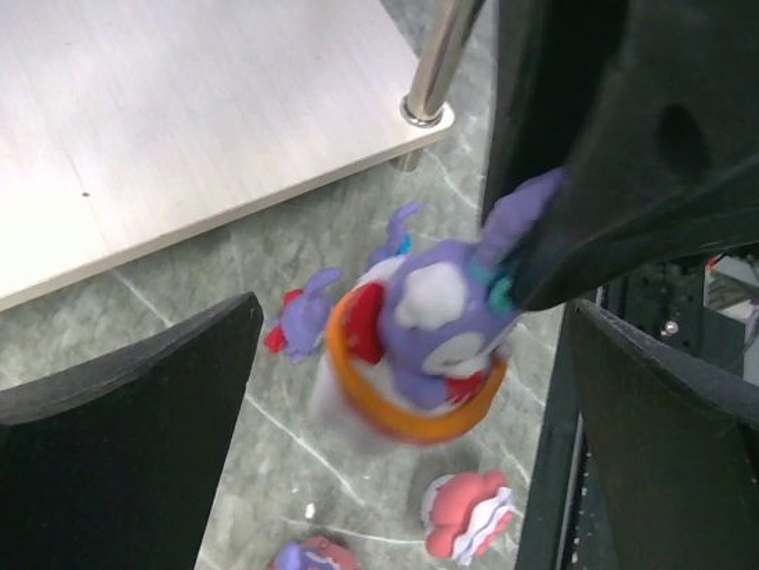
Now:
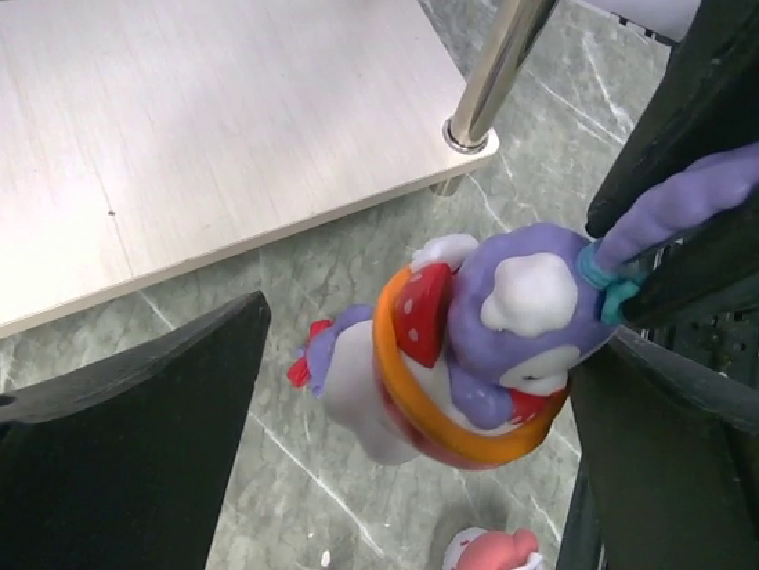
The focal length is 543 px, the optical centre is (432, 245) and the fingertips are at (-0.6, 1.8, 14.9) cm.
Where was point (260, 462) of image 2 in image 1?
[243, 426]
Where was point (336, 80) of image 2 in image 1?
[296, 63]
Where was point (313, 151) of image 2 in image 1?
[277, 130]
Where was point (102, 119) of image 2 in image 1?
[71, 106]
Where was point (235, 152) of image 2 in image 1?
[203, 134]
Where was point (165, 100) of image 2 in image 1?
[131, 86]
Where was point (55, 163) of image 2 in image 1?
[27, 149]
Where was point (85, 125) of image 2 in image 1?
[54, 112]
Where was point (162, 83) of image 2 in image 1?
[127, 71]
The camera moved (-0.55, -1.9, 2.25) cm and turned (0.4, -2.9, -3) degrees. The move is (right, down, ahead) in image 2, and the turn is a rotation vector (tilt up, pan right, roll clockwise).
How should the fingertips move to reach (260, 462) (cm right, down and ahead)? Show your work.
In image 1: (243, 426)
Lens distortion: small
Without the rotation = (243, 426) rotated by (-0.4, 2.9, 3) degrees = (264, 418)
Disparity in y = 418 - 462 = -44 px
Pixels from centre = 418 - 245 = 173 px
Depth = (focal length * move down - pixels from centre * move ahead) / disparity = (543 * (-1.9) - 173 * 2.25) / (-44) = (-1031.7 - 389.25) / (-44) = -1420.95 / (-44) = 32.3 cm
Right of the camera = (x - centre x) * depth / focal length = (260 - 432) * 32.3 / 543 = -10.2 cm
Down from the camera = (y - centre y) * depth / focal length = (462 - 245) * 32.3 / 543 = 12.9 cm
From the fingertips = (right, down, depth) - fingertips = (-10.2, 12.9, 32.3) - (-0.6, 1.8, 14.9) = (-9.6, 11.1, 17.4) cm
Would the fingertips close on that exact spot? no
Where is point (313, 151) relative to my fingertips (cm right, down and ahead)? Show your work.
In image 1: (277, 130)
Lens distortion: small
Without the rotation = (277, 130) rotated by (-0.4, 2.9, 3) degrees = (313, 128)
Disparity in y = 128 - 151 = -23 px
Pixels from centre = 128 - 245 = -117 px
Depth = (focal length * move down - pixels from centre * move ahead) / disparity = (543 * (-1.9) - (-117) * 2.25) / (-23) = (-1031.7 - (-263.25)) / (-23) = -768.45 / (-23) = 33.4 cm
Right of the camera = (x - centre x) * depth / focal length = (313 - 432) * 33.4 / 543 = -7.3 cm
Down from the camera = (y - centre y) * depth / focal length = (151 - 245) * 33.4 / 543 = -5.8 cm
From the fingertips = (right, down, depth) - fingertips = (-7.3, -5.8, 33.4) - (-0.6, 1.8, 14.9) = (-6.7, -7.6, 18.5) cm
Would the fingertips close on that exact spot? no
